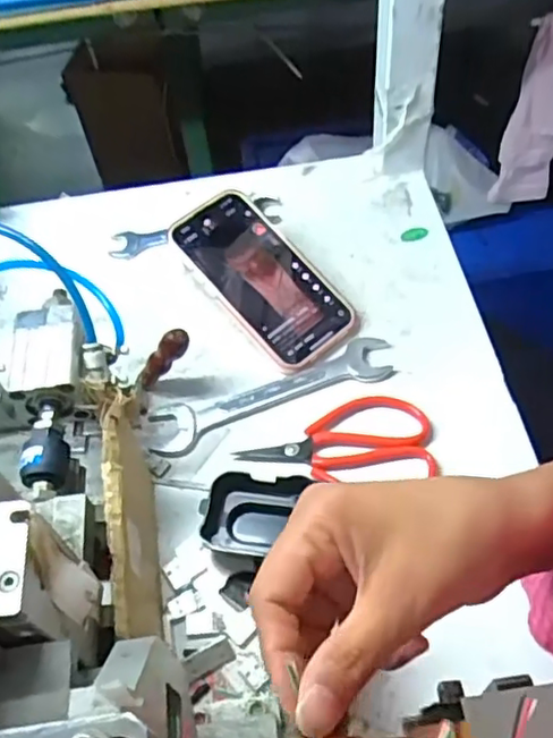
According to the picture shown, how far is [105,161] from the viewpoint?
1690 millimetres

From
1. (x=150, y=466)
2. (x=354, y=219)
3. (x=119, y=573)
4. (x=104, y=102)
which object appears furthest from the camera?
(x=104, y=102)

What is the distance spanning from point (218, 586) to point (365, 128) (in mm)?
823

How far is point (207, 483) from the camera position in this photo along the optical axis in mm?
458

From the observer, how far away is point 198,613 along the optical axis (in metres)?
0.41

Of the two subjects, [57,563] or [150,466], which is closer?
[57,563]

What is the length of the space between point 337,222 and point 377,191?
0.06 metres

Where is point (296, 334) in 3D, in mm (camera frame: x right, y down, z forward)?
(14, -25, 505)

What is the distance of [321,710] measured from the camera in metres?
0.22

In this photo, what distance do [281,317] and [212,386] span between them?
0.07 meters

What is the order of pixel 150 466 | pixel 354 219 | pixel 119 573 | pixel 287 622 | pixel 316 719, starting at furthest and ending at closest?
pixel 354 219
pixel 150 466
pixel 119 573
pixel 287 622
pixel 316 719

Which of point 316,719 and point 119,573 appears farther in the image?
point 119,573

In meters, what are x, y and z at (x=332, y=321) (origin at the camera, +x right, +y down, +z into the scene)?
(0.042, -0.036, 0.512)

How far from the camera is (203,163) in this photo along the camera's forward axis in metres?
0.90

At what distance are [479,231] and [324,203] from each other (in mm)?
517

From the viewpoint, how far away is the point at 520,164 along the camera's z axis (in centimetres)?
94.8

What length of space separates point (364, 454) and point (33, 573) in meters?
0.26

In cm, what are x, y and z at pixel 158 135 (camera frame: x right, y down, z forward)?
(-27.3, -53.7, 156.3)

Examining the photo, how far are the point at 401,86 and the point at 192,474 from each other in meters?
0.34

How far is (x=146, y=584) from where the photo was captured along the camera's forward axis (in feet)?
1.35

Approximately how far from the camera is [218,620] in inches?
15.89

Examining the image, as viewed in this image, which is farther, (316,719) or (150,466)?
(150,466)

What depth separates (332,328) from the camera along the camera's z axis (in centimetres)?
51.0
